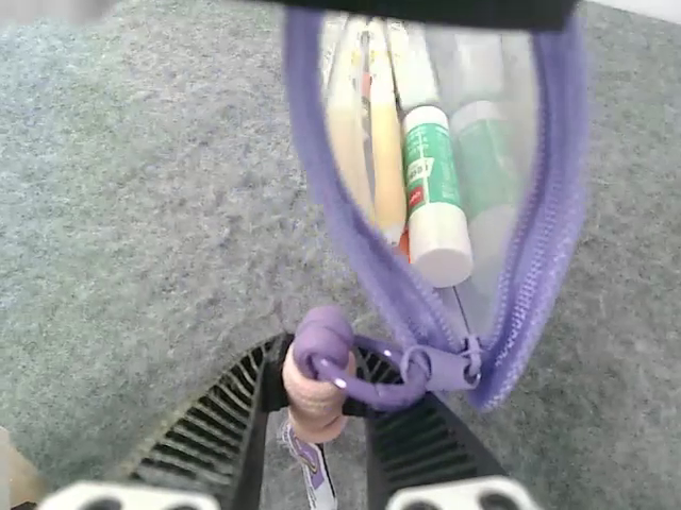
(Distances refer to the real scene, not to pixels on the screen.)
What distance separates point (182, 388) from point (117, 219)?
0.416 ft

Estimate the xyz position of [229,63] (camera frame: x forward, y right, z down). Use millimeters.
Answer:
(388, -98, -155)

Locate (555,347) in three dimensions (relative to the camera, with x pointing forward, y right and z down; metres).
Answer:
(0.235, 0.100, 0.045)

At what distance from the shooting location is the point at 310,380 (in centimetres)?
10.9

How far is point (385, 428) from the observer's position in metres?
0.094

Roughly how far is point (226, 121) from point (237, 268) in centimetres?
13.0

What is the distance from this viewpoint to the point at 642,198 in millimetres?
285

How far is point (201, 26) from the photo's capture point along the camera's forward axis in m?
0.424

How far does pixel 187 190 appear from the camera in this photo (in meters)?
0.312

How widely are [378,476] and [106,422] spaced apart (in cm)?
19.3

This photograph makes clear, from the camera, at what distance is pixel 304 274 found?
0.269 meters

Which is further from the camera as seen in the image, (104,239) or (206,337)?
(104,239)

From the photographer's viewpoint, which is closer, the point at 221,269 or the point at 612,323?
the point at 612,323

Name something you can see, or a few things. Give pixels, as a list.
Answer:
- clear pouch (500, 139)
- green-and-white glue stick (436, 181)

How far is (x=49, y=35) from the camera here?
1.427 ft

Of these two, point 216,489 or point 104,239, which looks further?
point 104,239

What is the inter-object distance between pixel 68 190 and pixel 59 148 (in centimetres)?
4.8

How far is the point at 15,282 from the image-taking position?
0.916 feet
